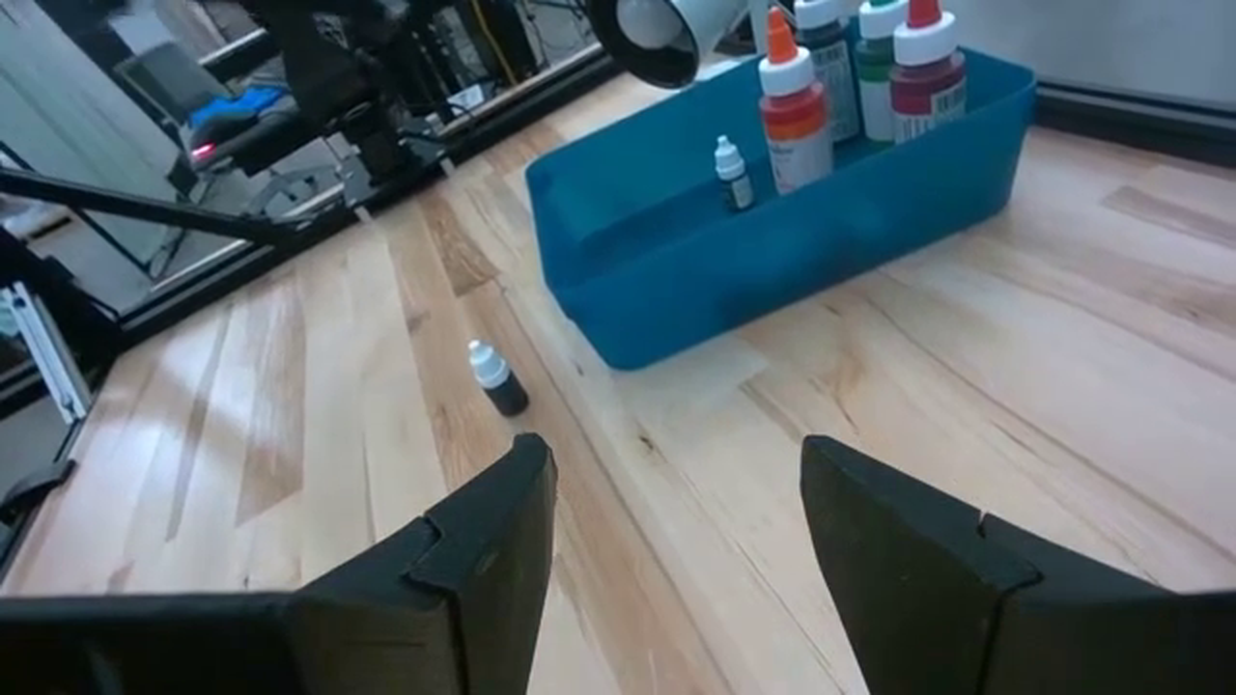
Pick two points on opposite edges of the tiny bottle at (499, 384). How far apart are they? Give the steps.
True span ≈ 4.8 cm
Opposite edges: (471, 341), (518, 412)
Span in the image = √((518 - 471)² + (412 - 341)²) = 85 px
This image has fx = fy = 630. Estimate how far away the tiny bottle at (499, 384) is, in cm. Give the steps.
Distance from the camera = focal length · true span / span in the image = 630 · 4.8 / 85 = 35.6 cm
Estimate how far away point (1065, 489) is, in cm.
22.0
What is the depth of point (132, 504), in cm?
44.2
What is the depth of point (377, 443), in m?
0.39
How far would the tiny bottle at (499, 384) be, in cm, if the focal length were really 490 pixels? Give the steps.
Distance from the camera = focal length · true span / span in the image = 490 · 4.8 / 85 = 27.7 cm
